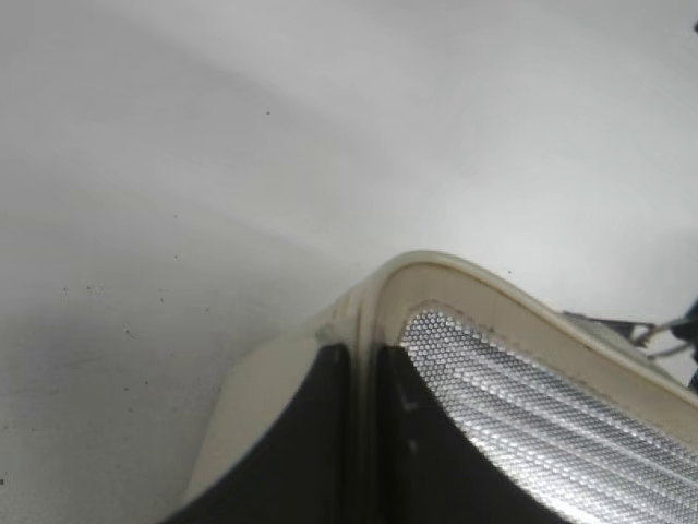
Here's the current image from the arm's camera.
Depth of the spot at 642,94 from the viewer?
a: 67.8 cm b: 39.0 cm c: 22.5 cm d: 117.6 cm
b
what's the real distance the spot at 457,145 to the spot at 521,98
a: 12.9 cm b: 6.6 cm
b
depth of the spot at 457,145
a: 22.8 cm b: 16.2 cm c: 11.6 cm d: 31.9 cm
d
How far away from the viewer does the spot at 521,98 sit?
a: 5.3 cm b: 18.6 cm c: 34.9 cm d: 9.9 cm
c
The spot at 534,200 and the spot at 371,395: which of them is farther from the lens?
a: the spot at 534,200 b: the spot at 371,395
a
